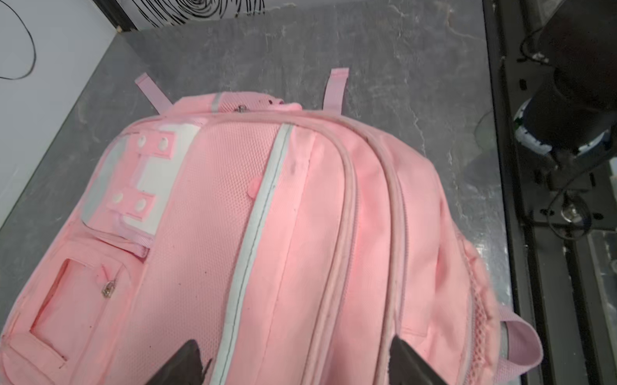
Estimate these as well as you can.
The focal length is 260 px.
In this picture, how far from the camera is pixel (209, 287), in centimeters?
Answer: 16.5
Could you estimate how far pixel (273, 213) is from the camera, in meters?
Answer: 0.160
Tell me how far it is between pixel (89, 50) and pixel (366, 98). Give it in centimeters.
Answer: 60.9
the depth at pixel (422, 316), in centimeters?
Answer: 16.1
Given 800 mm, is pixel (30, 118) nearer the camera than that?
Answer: yes
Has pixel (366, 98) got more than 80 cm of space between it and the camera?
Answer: no
